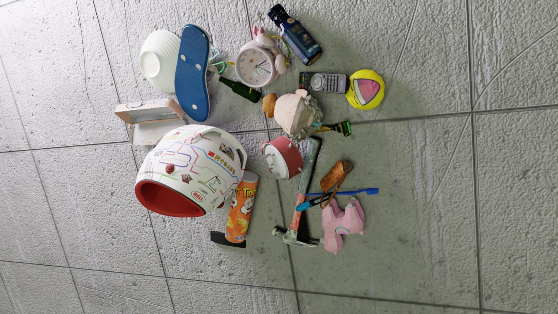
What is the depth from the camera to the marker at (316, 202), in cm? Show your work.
Opposite edges: (295, 210), (331, 194)
Actual size parallel to the image plane ≈ 10.4 cm
Size in the image = √((331 - 295)² + (210 - 194)²) = 39 px
Focal length ≈ 400 px
Distance from the camera = focal length · actual size / size in the image = 400 · 10.4 / 39 = 106.7 cm
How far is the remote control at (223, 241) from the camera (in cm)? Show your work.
Opposite edges: (210, 235), (246, 244)
Actual size parallel to the image plane ≈ 11.6 cm
Size in the image = √((246 - 210)² + (244 - 235)²) = 37 px
Distance from the camera = focal length · actual size / size in the image = 400 · 11.6 / 37 = 125.4 cm
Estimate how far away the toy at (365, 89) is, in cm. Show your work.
Opposite edges: (365, 69), (365, 110)
Actual size parallel to the image plane ≈ 9.5 cm
Size in the image = 110 - 69 = 41 px
Distance from the camera = focal length · actual size / size in the image = 400 · 9.5 / 41 = 92.7 cm
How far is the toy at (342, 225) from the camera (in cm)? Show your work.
Opposite edges: (334, 198), (334, 254)
Actual size parallel to the image plane ≈ 14.8 cm
Size in the image = 254 - 198 = 56 px
Distance from the camera = focal length · actual size / size in the image = 400 · 14.8 / 56 = 105.7 cm
